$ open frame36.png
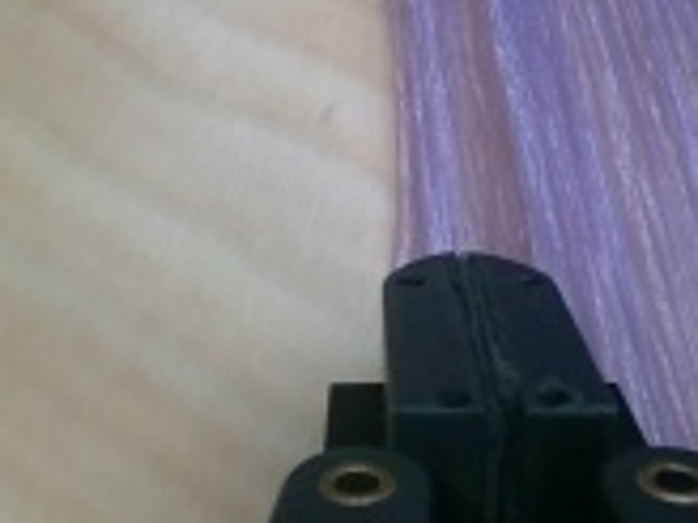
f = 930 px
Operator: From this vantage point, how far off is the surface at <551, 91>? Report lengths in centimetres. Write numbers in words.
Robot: Twelve centimetres
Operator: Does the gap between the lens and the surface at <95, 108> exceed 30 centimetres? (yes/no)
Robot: No
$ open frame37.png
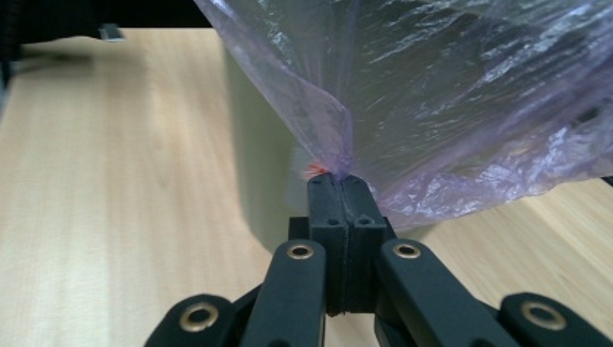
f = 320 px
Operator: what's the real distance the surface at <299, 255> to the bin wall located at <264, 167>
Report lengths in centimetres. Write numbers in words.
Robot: Twelve centimetres
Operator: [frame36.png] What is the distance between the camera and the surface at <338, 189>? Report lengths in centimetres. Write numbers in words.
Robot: Thirteen centimetres
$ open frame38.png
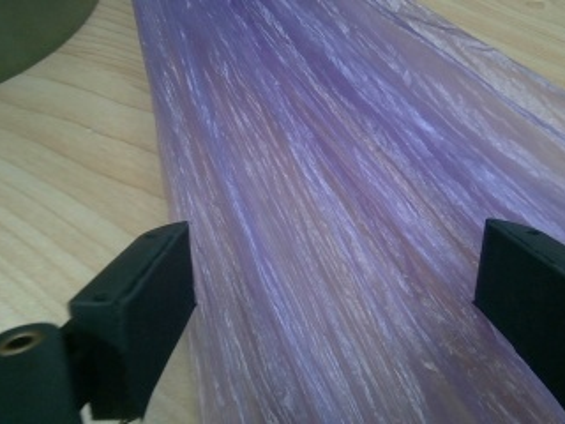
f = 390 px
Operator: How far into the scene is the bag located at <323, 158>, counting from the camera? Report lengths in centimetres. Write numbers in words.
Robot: Fourteen centimetres
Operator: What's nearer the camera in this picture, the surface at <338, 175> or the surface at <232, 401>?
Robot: The surface at <232, 401>
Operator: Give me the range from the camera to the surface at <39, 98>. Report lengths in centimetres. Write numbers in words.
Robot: Fifteen centimetres
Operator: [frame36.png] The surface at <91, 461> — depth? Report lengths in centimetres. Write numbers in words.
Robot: Eleven centimetres
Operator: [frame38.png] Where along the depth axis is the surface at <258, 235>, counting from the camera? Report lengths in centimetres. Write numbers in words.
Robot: Twelve centimetres
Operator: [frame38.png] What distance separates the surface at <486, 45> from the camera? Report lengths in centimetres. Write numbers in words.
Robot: Seventeen centimetres
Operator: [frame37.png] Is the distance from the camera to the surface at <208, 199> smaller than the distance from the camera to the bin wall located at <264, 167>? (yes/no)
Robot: No
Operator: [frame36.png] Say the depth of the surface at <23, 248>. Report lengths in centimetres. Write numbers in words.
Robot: Twelve centimetres
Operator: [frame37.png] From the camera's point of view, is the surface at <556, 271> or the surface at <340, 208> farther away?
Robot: The surface at <556, 271>
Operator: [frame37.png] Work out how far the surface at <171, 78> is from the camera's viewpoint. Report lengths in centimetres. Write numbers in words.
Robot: Thirty-eight centimetres
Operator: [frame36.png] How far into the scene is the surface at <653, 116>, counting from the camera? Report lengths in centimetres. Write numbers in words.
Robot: Twelve centimetres
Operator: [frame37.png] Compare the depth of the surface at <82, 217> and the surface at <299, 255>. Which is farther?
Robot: The surface at <82, 217>
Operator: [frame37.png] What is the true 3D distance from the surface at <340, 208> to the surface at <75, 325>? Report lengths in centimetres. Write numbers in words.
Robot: Nineteen centimetres
